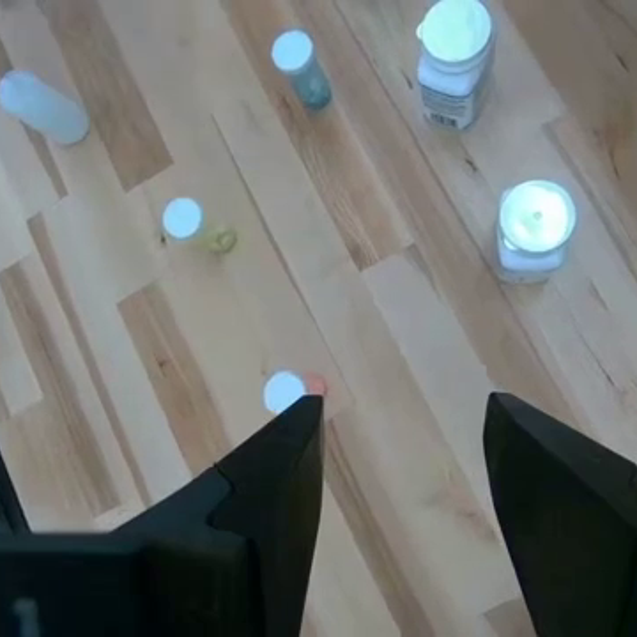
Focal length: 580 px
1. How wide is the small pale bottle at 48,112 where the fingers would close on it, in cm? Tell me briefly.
Close to 3.3 centimeters.
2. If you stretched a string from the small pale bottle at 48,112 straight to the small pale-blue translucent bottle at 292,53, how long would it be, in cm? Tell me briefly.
That's roughly 19.8 centimeters.
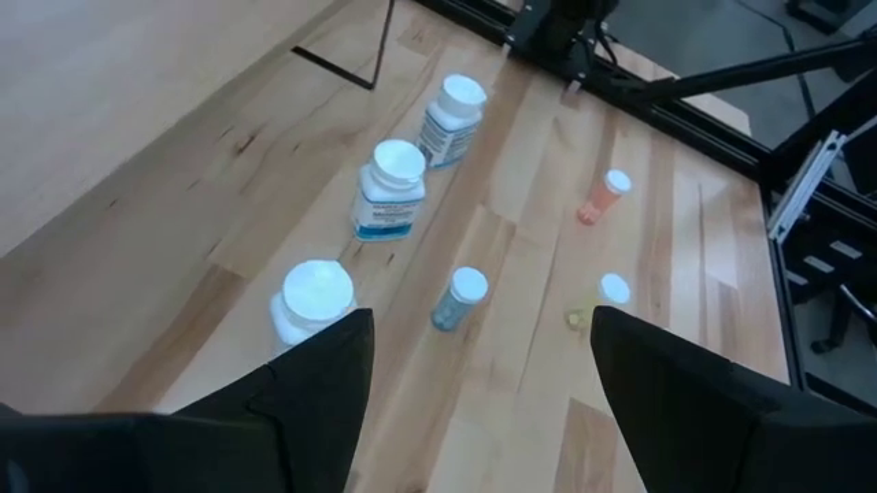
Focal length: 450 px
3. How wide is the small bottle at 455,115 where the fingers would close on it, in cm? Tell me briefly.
Close to 5.0 centimeters.
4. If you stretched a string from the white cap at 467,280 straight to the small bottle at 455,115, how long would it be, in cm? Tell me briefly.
That's roughly 16.6 centimeters.
